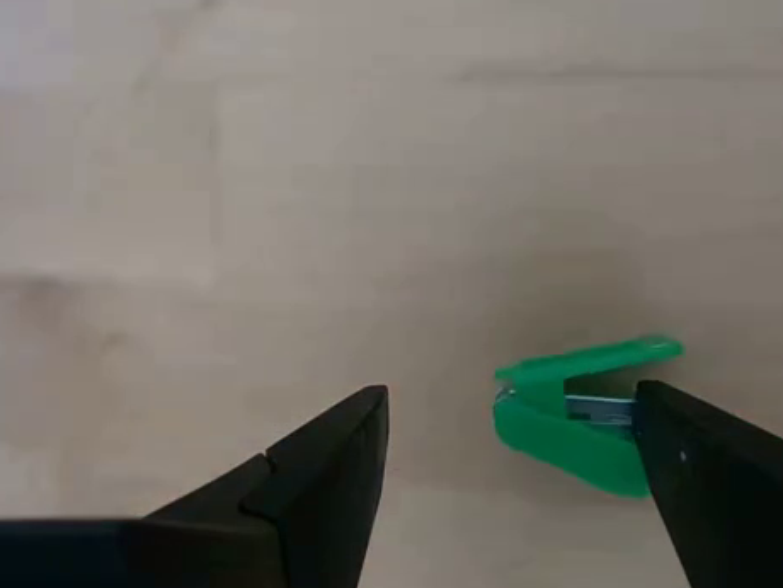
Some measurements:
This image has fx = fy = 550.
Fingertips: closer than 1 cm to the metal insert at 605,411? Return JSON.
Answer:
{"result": false}
